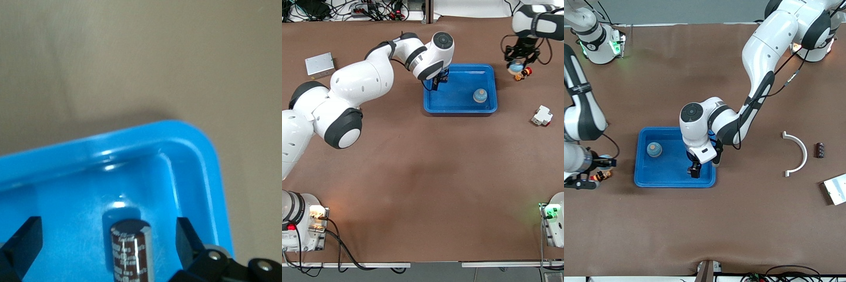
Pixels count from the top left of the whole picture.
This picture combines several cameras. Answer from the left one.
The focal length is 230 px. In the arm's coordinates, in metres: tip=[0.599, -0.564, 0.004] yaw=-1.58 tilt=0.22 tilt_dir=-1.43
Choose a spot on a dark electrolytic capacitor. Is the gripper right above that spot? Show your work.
Dark electrolytic capacitor: at (131, 250)
Where the gripper would land: (109, 229)
Gap right in the picture ≈ 0.012 m
Gap up in the picture ≈ -0.006 m
Picture right, in the arm's axes = (cos(yaw), sin(yaw)) = (cos(-1.58), sin(-1.58)) = (-0.009, -1.000)
Picture up, in the arm's axes = (-sin(yaw), cos(yaw)) = (1.000, -0.009)
Move = gap right · picture right + gap up · picture up = 0.012 · (-0.009, -1.000) + (-0.006) · (1.000, -0.009) = (-0.006, -0.012) m
Target = tip + move = (0.599, -0.564) + (-0.006, -0.012) = (0.593, -0.576) m
Distance to move = √((-0.006)² + (-0.012)²) = 0.013 m
Lined up (within 0.02 m)? 0.013 < 0.02, so yes
